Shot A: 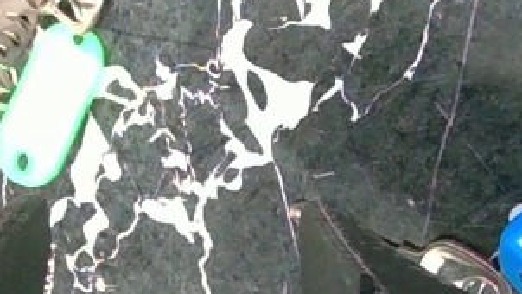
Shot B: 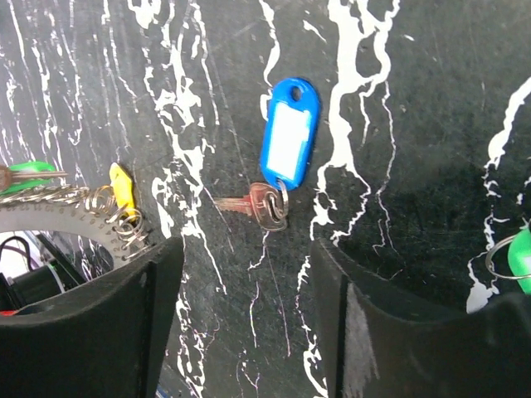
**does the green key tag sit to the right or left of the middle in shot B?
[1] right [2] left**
[2]

